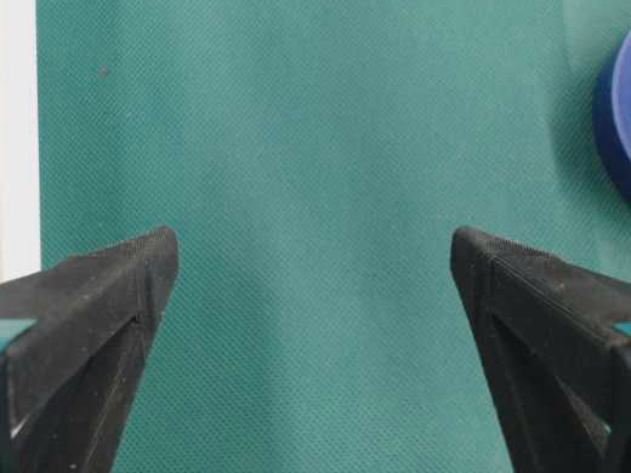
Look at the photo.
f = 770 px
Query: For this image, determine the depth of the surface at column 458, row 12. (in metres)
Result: About 0.242 m.
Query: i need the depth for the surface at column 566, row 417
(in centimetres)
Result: About 12.9 cm.
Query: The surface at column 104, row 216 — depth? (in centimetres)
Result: About 23.2 cm.
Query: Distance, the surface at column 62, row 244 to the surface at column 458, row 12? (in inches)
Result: About 5.6 in.
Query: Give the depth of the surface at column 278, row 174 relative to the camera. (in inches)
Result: About 9.2 in.
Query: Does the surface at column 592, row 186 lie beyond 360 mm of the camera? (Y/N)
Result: N.
